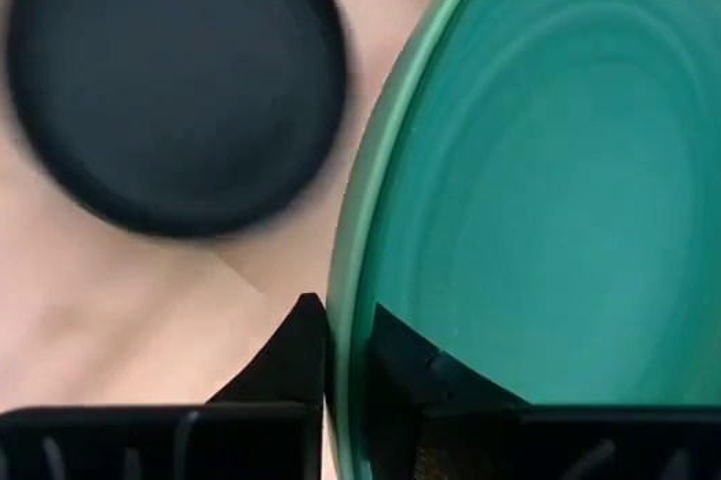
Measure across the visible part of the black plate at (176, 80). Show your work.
Real size: about 18.1 cm
Edge pixels: (15, 110), (341, 110)
Apparent size = 341 - 15 = 326 px
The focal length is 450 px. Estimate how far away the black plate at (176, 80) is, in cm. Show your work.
Distance = focal length * real size / apparent size = 450 * 18.1 / 326 = 25.0 cm
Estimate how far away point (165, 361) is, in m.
0.273
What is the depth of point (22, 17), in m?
0.222
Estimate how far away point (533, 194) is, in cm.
14.6
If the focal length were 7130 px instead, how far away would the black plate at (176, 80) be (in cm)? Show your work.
Distance = focal length * real size / apparent size = 7130 * 18.1 / 326 = 395.9 cm
